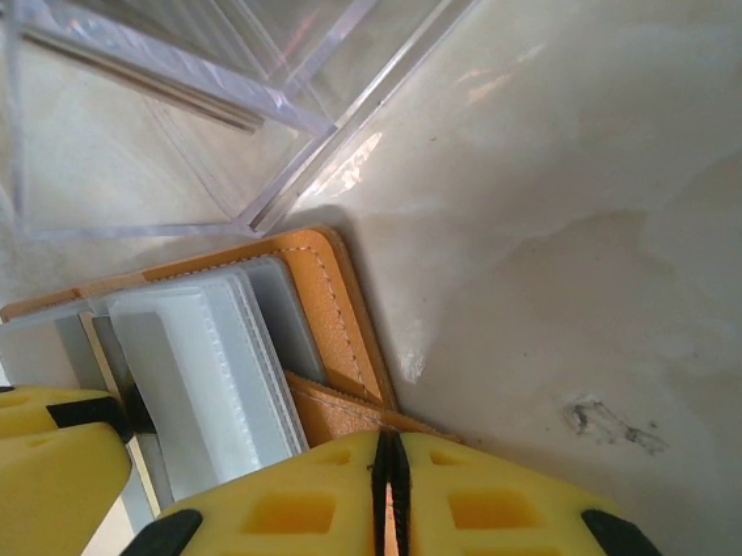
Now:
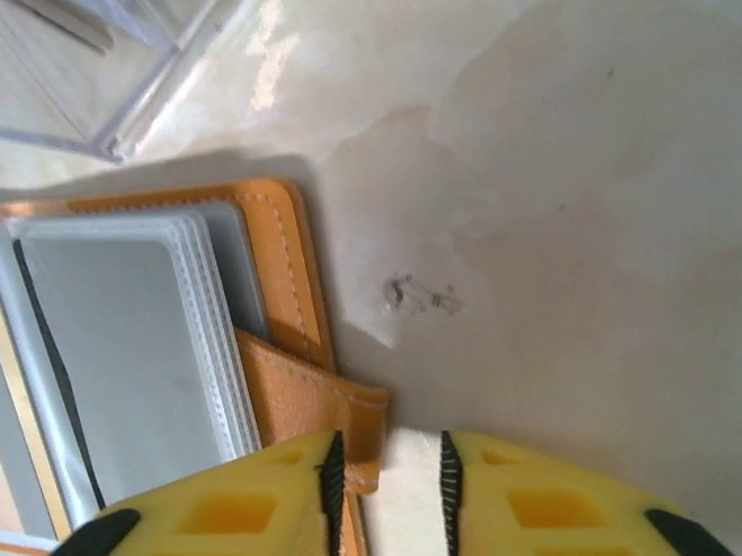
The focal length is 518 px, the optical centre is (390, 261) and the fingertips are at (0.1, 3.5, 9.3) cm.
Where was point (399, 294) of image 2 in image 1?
[582, 419]
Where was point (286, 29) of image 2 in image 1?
[461, 106]
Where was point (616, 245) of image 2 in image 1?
out of view
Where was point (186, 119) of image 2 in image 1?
[333, 198]
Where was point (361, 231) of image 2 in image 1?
[541, 344]
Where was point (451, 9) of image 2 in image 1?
[693, 97]
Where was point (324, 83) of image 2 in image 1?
[504, 170]
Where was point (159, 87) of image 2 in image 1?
[310, 165]
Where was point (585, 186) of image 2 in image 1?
out of view
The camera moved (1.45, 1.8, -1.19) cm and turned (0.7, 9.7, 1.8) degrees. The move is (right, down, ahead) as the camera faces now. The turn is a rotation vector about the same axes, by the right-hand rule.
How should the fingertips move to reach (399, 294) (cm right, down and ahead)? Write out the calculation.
Same point in image 1: (582, 419)
Lens distortion: small
Corrected for the turn = (582, 419) rotated by (-0.7, -9.7, -1.8) degrees = (492, 414)
Parallax in y = 414 - 294 = 120 px
Pixels from centre = 414 - 261 = 153 px
Depth = (focal length * move down - pixels from centre * move ahead) / parallax = (518 * 1.8 - 153 * (-1.19)) / 120 = (932.4 - (-182.07)) / 120 = 1114.47 / 120 = 9.3 cm
Right of the camera = (x - centre x) * depth / focal length = (399 - 390) * 9.3 / 518 = 0.2 cm
Down from the camera = (y - centre y) * depth / focal length = (294 - 261) * 9.3 / 518 = 0.6 cm
Offset = (right, down, depth) - fingertips = (0.2, 0.6, 9.3) - (0.1, 3.5, 9.3) = (0.1, -2.9, 0.0) cm
Would the fingertips close on that exact spot? no
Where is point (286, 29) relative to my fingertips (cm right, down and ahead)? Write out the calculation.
Same point in image 1: (461, 106)
Lens distortion: small
Corrected for the turn = (461, 106) rotated by (-0.7, -9.7, -1.8) degrees = (368, 113)
Parallax in y = 113 - 29 = 84 px
Pixels from centre = 113 - 261 = -148 px
Depth = (focal length * move down - pixels from centre * move ahead) / parallax = (518 * 1.8 - (-148) * (-1.19)) / 84 = (932.4 - 176.12) / 84 = 756.28 / 84 = 9.0 cm
Right of the camera = (x - centre x) * depth / focal length = (286 - 390) * 9.0 / 518 = -1.8 cm
Down from the camera = (y - centre y) * depth / focal length = (29 - 261) * 9.0 / 518 = -4.0 cm
Offset = (right, down, depth) - fingertips = (-1.8, -4.0, 9.0) - (0.1, 3.5, 9.3) = (-1.9, -7.5, -0.3) cm
Would the fingertips close on that exact spot? no
